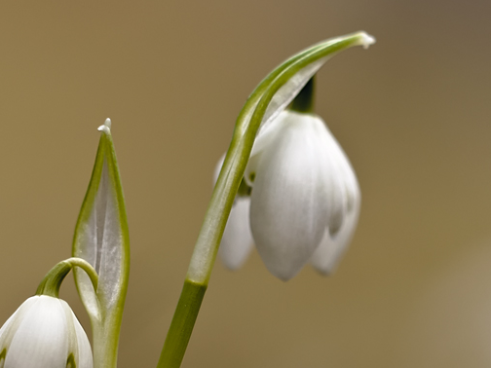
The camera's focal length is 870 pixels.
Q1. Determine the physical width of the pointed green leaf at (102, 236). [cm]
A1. 0.7cm.

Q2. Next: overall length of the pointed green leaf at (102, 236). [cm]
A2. 2.7cm.

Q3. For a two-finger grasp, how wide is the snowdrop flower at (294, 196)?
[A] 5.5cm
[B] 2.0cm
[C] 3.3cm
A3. [B] 2.0cm

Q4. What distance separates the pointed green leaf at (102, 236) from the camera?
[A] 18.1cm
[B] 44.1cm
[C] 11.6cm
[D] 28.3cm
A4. [C] 11.6cm

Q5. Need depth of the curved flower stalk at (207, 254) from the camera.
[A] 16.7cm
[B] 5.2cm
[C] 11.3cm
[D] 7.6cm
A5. [C] 11.3cm

